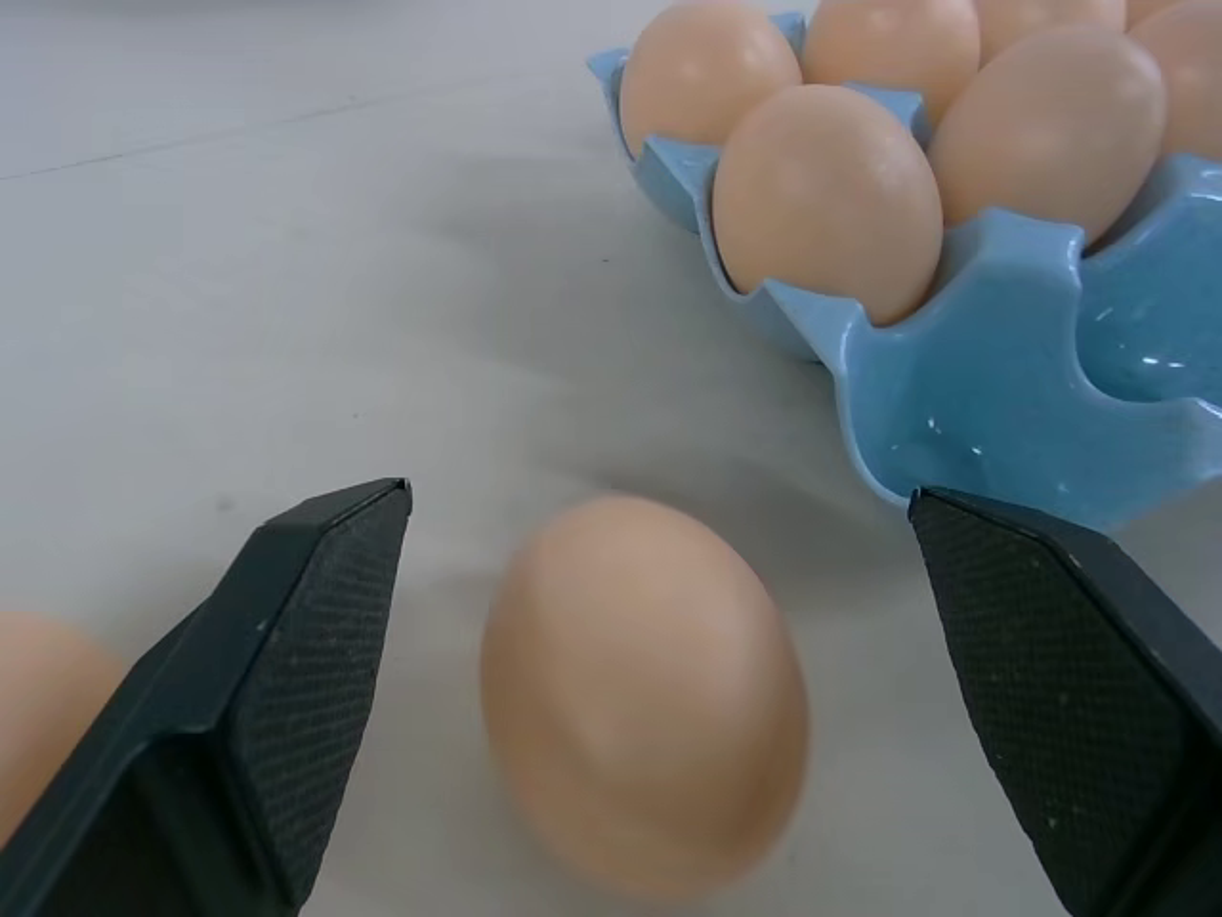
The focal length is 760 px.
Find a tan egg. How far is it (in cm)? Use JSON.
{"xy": [646, 717], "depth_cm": 7.8}
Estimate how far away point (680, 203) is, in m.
0.15
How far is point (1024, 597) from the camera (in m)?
0.07
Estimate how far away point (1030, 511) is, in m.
0.09
